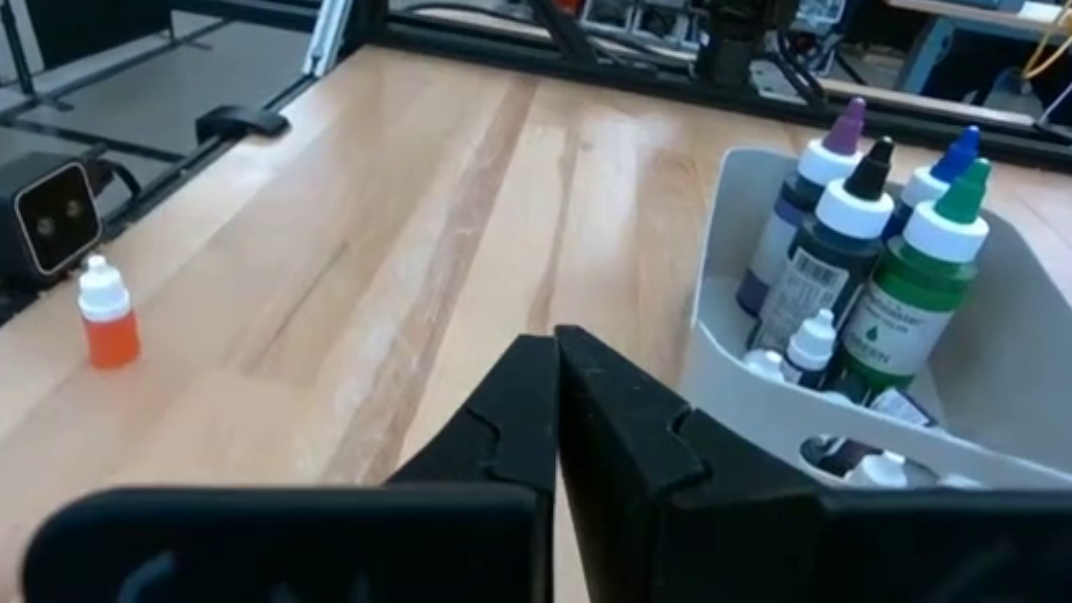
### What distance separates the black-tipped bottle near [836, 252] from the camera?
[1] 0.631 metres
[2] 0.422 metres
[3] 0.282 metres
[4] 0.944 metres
[3]

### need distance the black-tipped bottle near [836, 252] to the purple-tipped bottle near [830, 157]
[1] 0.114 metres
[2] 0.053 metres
[2]

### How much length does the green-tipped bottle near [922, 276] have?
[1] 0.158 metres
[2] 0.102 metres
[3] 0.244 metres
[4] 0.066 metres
[2]

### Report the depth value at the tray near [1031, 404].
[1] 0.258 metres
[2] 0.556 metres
[1]

